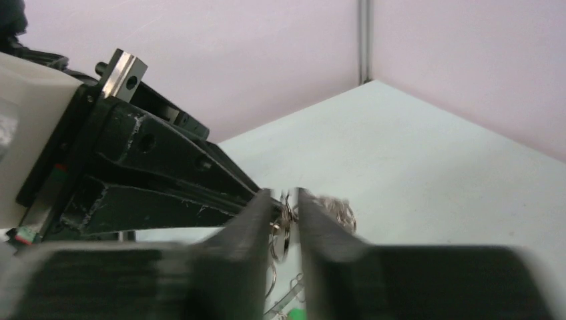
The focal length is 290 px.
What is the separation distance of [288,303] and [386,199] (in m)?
0.24

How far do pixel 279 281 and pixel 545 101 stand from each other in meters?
0.53

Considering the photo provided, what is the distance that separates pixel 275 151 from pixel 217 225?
50.0cm

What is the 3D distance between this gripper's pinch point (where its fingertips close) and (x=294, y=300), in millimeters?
287

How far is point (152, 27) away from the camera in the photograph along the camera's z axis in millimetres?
594

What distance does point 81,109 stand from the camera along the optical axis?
102 mm

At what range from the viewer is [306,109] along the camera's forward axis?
77.4 centimetres

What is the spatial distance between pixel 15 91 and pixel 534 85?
65.7 cm

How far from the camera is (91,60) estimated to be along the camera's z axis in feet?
1.90

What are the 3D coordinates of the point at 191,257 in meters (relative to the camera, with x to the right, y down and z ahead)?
(-0.011, 0.011, 0.033)

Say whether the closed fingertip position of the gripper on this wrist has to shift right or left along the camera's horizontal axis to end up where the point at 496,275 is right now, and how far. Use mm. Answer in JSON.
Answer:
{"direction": "right", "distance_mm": 24}

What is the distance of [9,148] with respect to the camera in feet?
0.29

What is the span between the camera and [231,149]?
27.05 inches

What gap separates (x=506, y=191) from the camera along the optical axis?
0.46m

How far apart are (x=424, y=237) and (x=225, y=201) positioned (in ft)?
1.22

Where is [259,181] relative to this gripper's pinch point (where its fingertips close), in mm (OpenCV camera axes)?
(-51, 23, 431)

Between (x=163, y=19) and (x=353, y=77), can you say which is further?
(x=353, y=77)

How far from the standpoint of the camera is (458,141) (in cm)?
57.3

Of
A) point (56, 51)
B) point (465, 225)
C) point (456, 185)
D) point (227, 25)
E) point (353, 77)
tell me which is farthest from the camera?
point (353, 77)

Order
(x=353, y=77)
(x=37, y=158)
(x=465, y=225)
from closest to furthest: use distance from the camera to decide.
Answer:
(x=37, y=158) < (x=465, y=225) < (x=353, y=77)

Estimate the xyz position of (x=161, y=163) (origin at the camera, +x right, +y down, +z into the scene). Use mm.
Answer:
(-51, 1, 118)

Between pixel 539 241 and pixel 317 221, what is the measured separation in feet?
1.49

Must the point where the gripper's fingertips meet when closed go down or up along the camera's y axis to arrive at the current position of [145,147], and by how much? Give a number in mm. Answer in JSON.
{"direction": "up", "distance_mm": 22}

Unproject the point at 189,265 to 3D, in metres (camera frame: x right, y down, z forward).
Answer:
(-0.011, 0.012, 0.033)

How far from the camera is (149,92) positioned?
0.15 meters

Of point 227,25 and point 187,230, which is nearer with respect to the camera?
point 187,230

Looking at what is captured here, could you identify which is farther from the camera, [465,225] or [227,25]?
[227,25]
